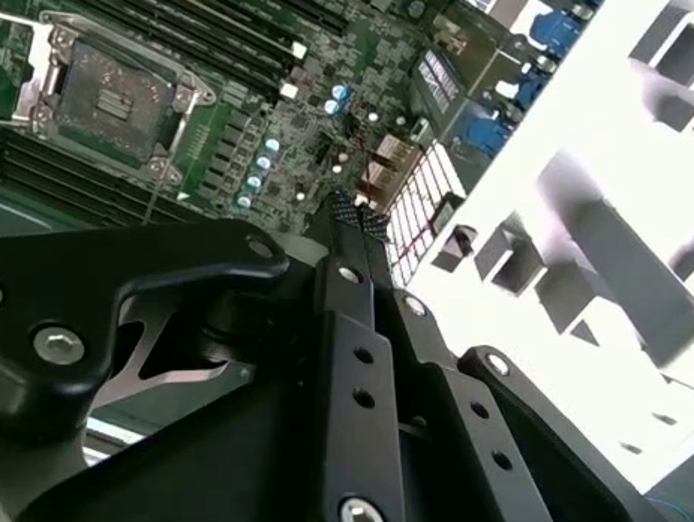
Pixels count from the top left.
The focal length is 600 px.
The depth of the spot at pixel (221, 123) is fourteen inches.
In this photo, of the spot at pixel (78, 521) and the spot at pixel (660, 44), the more distant one is the spot at pixel (660, 44).
Between the spot at pixel (567, 170) and the spot at pixel (170, 456), the one that lies farther from the camera is the spot at pixel (567, 170).
